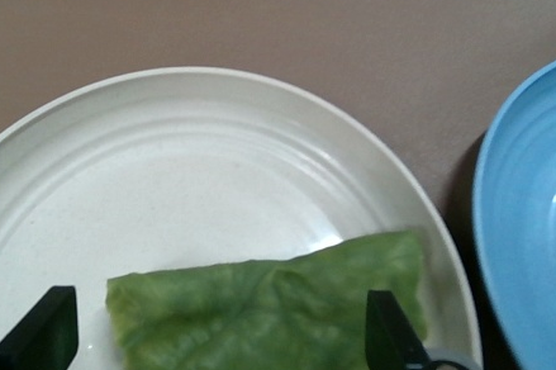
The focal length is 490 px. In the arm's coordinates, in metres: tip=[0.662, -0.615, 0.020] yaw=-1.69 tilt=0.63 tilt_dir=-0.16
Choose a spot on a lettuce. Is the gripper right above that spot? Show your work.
Lettuce: pixel (253, 344)
Spot straight below the gripper: (222, 314)
Gap right in the picture ≈ 0.010 m
Gap up in the picture ≈ -0.010 m
Picture right, in the arm's axes = (cos(yaw), sin(yaw)) = (cos(-1.69), sin(-1.69)) = (-0.119, -0.993)
Picture up, in the arm's axes = (-sin(yaw), cos(yaw)) = (0.993, -0.119)
Move = gap right × picture right + gap up × picture up = 0.010 × (-0.119, -0.993) + (-0.010) × (0.993, -0.119) = (-0.011, -0.009) m
New position = tip + move = (0.662, -0.615) + (-0.011, -0.009) = (0.651, -0.624) m
Distance to move = √((-0.011)² + (-0.009)²) = 0.014 m
Lined up (within 0.02 m)? 0.014 < 0.02, so yes
